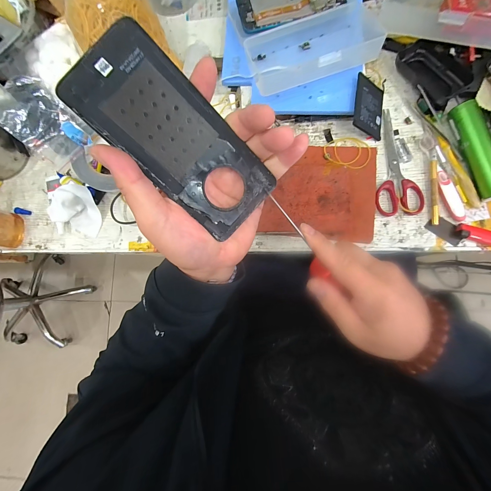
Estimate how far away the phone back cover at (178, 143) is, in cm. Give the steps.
Endpoints: (86, 51), (254, 210)
Real span ≈ 17.7 cm
Apparent span = sqrt((254 - 86)^2 + (210 - 51)^2) = 231 px
Focal length ≈ 230 px
Distance = focal length * real span / apparent span = 230 * 17.7 / 231 = 17.6 cm
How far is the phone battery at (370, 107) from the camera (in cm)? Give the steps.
Endpoints: (359, 72), (379, 141)
Real span ≈ 10.9 cm
Apparent span = sqrt((379 - 359)^2 + (141 - 72)^2) = 72 px
Distance = focal length * real span / apparent span = 230 * 10.9 / 72 = 34.8 cm
